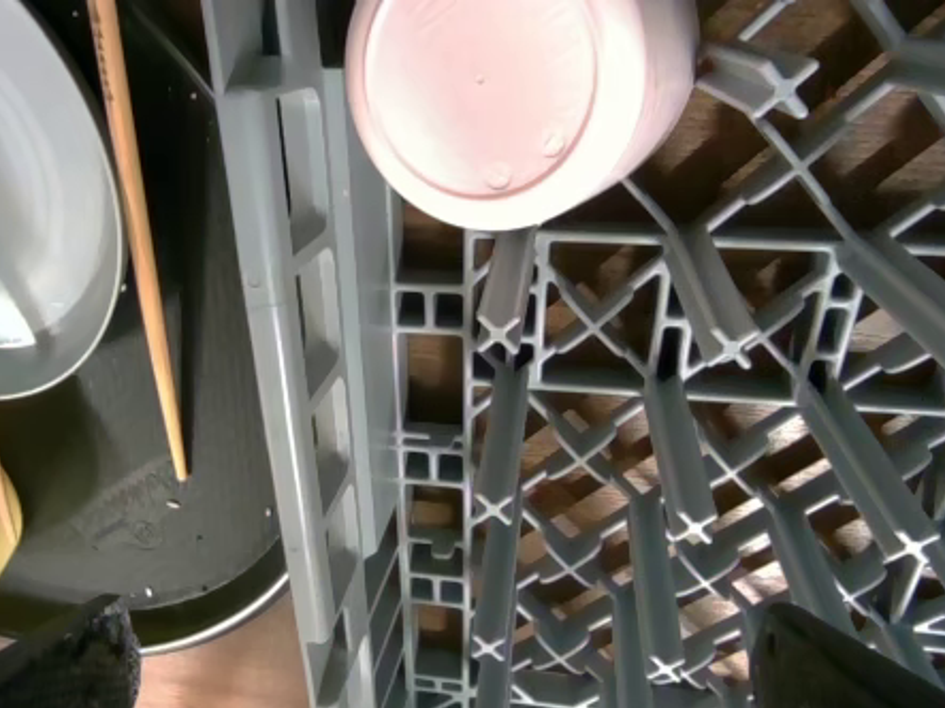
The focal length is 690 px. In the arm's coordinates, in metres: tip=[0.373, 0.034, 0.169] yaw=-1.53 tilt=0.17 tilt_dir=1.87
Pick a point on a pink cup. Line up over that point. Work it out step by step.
Pink cup: pixel (515, 97)
Spot straight below the gripper: (513, 266)
Error right in the image ≈ 0.004 m
Error up in the image ≈ 0.063 m
Image right, in the arm's axes = (cos(yaw), sin(yaw)) = (cos(-1.53), sin(-1.53)) = (0.041, -0.999)
Image up, in the arm's axes = (-sin(yaw), cos(yaw)) = (0.999, 0.041)
Move = error right · image right + error up · image up = 0.004 · (0.041, -0.999) + 0.063 · (0.999, 0.041) = (0.063, -0.001) m
Goal = tip + move = (0.373, 0.034) + (0.063, -0.001) = (0.436, 0.033) m
Length of the move = √(0.063² + (-0.001)²) = 0.063 m
Lined up to begin with (within 0.02 m)? 0.063 ≥ 0.02, so no
